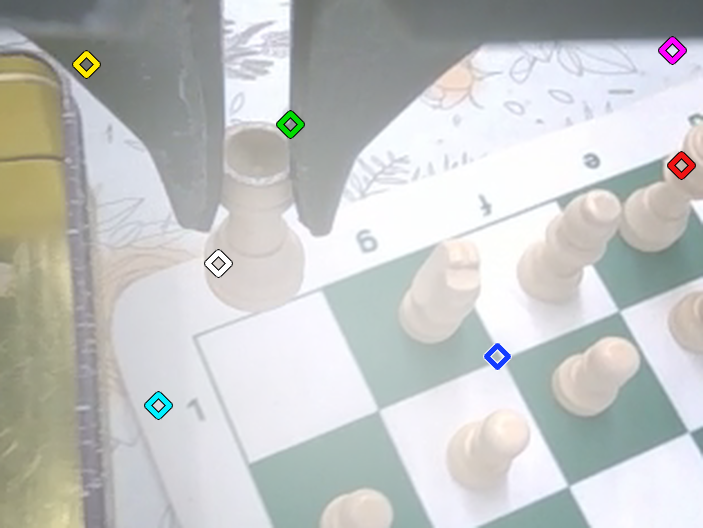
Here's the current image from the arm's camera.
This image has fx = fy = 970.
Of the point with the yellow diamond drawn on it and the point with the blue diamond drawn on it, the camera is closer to the point with the yellow diamond drawn on it.
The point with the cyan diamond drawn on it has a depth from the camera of 0.247 m.
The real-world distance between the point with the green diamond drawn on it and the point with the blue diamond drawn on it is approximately 0.177 m.
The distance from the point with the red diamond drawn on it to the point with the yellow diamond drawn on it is 0.203 m.
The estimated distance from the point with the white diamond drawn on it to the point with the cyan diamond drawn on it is 0.101 m.
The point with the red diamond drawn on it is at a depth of 0.257 m.
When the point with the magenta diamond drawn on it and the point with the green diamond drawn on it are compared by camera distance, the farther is the point with the magenta diamond drawn on it.
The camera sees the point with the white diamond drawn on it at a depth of 0.157 m.
